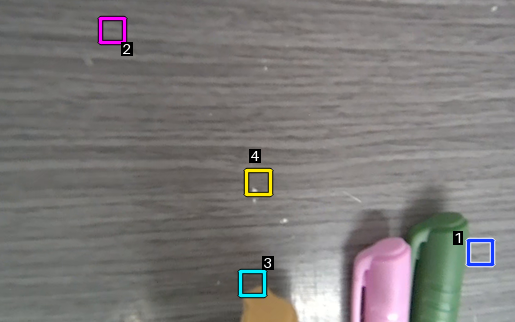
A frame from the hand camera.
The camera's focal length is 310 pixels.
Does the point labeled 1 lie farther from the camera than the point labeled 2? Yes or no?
Yes

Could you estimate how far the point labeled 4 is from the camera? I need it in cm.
About 9.3 centimetres

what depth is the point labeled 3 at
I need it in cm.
About 9.9 centimetres

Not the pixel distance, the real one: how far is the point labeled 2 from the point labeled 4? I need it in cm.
About 5.5 centimetres

